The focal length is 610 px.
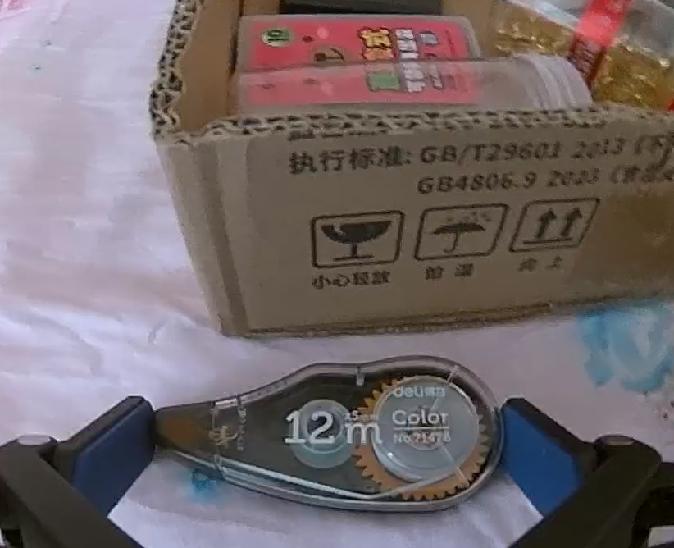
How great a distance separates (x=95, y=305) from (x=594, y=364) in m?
0.15

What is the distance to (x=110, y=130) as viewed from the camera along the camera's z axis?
214 millimetres

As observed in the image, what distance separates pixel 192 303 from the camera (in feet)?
0.56

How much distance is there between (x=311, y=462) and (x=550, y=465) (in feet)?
0.17

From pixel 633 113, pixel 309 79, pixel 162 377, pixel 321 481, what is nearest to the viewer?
pixel 633 113

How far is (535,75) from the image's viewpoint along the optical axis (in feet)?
0.46

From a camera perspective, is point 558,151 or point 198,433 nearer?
point 558,151

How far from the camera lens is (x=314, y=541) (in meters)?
0.14

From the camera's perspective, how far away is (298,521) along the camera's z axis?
138 mm

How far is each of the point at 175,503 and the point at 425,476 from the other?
0.201 ft

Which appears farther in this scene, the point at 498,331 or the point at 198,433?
the point at 498,331

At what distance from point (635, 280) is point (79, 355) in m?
0.16

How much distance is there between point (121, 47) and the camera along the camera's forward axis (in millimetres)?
246

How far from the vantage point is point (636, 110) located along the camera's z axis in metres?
0.11

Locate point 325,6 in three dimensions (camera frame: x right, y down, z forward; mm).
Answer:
(-4, -108, 230)

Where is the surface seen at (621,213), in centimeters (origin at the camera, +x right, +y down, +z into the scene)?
(6.8, -1.4, 13.5)

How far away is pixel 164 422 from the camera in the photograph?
5.48 inches

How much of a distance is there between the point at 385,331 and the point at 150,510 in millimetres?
79

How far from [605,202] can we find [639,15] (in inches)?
3.44

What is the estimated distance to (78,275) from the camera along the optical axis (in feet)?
0.58

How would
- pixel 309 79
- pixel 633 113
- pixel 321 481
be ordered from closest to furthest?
pixel 633 113 < pixel 321 481 < pixel 309 79

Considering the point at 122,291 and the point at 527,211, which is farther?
the point at 122,291

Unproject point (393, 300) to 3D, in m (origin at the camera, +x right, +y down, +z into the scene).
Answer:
(0.015, 0.007, 0.156)
